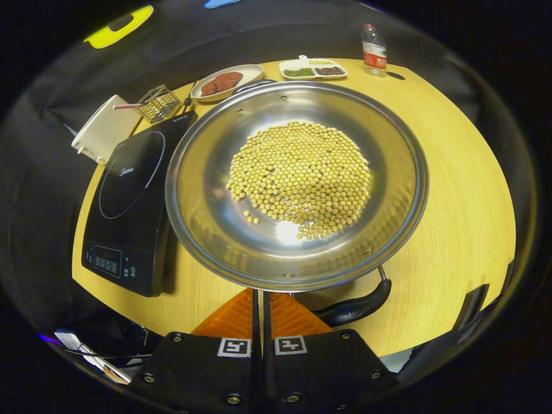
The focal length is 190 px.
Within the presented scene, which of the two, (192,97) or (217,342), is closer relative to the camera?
(217,342)

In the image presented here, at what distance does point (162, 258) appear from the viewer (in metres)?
0.191

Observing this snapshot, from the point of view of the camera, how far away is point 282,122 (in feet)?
0.775

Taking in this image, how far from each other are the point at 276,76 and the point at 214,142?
0.352 m

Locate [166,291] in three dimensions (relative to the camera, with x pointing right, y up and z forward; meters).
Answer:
(-0.156, -0.140, 0.208)

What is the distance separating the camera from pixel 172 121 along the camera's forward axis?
0.919 ft

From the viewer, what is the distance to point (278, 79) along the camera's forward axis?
1.210ft

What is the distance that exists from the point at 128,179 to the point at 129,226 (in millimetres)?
108

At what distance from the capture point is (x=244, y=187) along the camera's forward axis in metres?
0.214

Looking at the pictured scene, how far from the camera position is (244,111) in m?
0.224

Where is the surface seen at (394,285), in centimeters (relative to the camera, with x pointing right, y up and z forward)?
(14.2, -10.0, 16.4)

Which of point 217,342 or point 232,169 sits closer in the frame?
point 217,342

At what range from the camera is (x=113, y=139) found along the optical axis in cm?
33.6

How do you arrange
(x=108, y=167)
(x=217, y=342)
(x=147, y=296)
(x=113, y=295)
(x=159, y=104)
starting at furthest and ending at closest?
(x=159, y=104), (x=108, y=167), (x=113, y=295), (x=147, y=296), (x=217, y=342)

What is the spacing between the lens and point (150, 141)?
27.2 centimetres

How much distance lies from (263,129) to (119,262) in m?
0.303

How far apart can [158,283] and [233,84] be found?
1.682 ft

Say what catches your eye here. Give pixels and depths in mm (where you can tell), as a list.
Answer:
- white box (102, 135)
- divided tray (313, 71)
- water bottle (373, 50)
- black induction cooktop (133, 200): 222 mm
- wire basket (159, 103)
- wide steel pot (207, 189)
